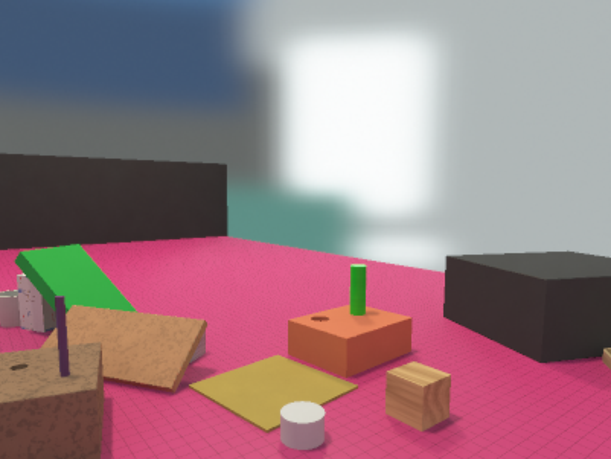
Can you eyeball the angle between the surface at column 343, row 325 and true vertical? about 90 deg
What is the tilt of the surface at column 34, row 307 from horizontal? about 90 deg
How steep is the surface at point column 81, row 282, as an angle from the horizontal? about 42 deg
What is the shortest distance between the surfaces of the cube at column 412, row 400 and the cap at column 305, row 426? about 6.0 centimeters
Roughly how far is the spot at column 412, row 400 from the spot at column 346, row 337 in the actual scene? about 10.2 centimeters
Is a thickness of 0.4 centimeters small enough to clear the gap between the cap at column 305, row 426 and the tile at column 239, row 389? yes
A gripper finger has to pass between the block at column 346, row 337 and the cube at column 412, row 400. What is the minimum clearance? about 6.9 centimeters
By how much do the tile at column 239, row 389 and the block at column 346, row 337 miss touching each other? about 0.9 centimeters
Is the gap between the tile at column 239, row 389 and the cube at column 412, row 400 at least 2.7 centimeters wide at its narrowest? yes
